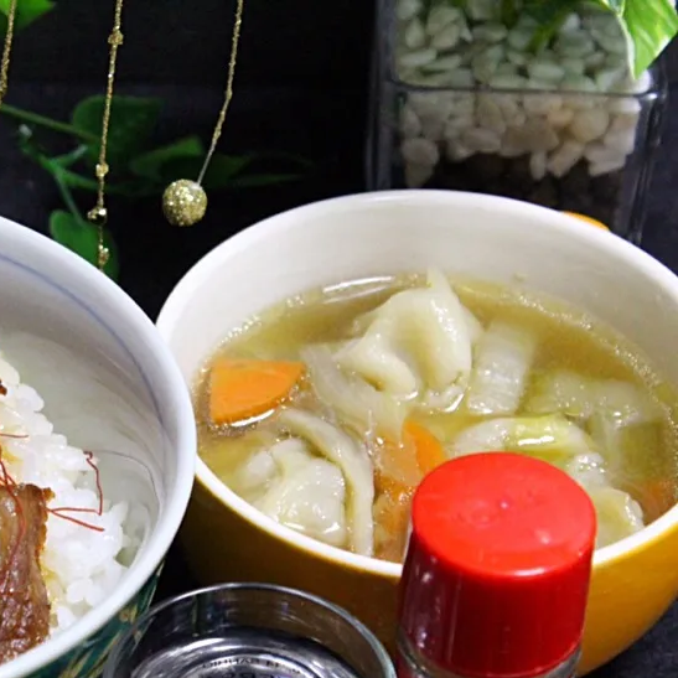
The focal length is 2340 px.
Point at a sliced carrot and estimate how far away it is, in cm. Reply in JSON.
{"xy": [249, 387], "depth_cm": 56.0}
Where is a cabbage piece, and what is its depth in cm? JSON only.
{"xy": [524, 438], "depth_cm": 54.5}
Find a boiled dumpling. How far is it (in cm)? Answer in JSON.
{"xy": [417, 345], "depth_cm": 56.3}
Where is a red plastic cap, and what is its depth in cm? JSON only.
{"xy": [497, 567], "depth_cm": 42.5}
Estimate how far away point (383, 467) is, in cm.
54.0
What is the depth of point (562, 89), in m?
0.585
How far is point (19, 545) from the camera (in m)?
0.487
